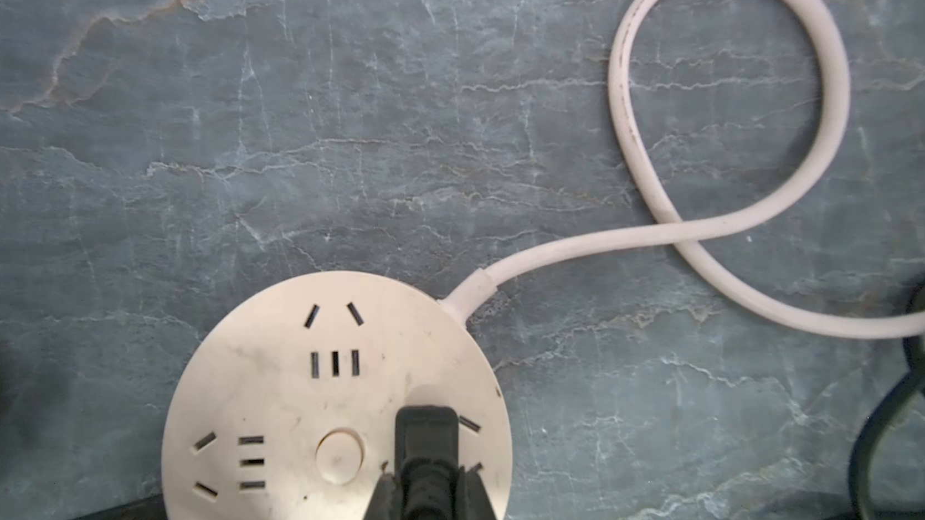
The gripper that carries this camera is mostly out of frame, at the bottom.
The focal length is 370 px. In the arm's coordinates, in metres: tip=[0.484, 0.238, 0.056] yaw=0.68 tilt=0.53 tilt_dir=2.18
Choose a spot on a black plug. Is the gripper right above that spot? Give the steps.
Black plug: pixel (426, 432)
Where the gripper would land: (431, 492)
Gap right in the picture ≈ -0.001 m
Gap up in the picture ≈ 0.011 m
Picture right, in the arm's axes = (cos(yaw), sin(yaw)) = (cos(0.68), sin(0.68)) = (0.778, 0.629)
Picture up, in the arm's axes = (-sin(yaw), cos(yaw)) = (-0.629, 0.778)
Move = gap right × picture right + gap up × picture up = -0.001 × (0.778, 0.629) + 0.011 × (-0.629, 0.778) = (-0.008, 0.008) m
Target = tip + move = (0.484, 0.238) + (-0.008, 0.008) = (0.476, 0.246) m
Distance to move = √((-0.008)² + 0.008²) = 0.011 m
Lined up (within 0.02 m)? 0.011 < 0.02, so yes
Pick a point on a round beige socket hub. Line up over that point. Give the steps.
Round beige socket hub: pixel (265, 410)
Where the gripper would land: (431, 492)
Gap right in the picture ≈ -0.051 m
Gap up in the picture ≈ 0.014 m
Picture right, in the arm's axes = (cos(yaw), sin(yaw)) = (cos(0.68), sin(0.68)) = (0.778, 0.629)
Picture up, in the arm's axes = (-sin(yaw), cos(yaw)) = (-0.629, 0.778)
Move = gap right × picture right + gap up × picture up = -0.051 × (0.778, 0.629) + 0.014 × (-0.629, 0.778) = (-0.048, -0.021) m
Target = tip + move = (0.484, 0.238) + (-0.048, -0.021) = (0.436, 0.217) m
Distance to move = √((-0.048)² + (-0.021)²) = 0.052 m
Already lined up (within 0.02 m)? 0.052 ≥ 0.02, so no
